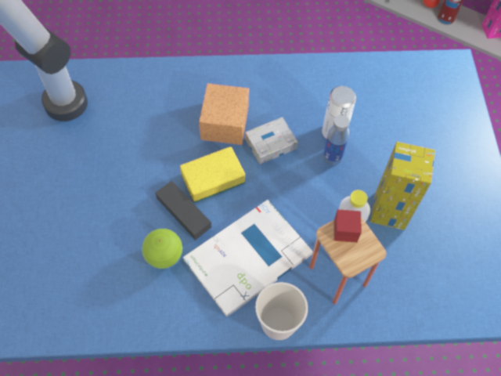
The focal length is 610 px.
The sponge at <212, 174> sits 1.236 meters from the camera.
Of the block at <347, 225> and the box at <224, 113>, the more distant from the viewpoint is the box.
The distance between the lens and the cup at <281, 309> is 1.137 meters.
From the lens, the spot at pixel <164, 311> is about 1.136 meters away.
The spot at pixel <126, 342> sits 1.107 meters from the camera.
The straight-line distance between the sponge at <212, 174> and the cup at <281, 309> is 0.305 meters.
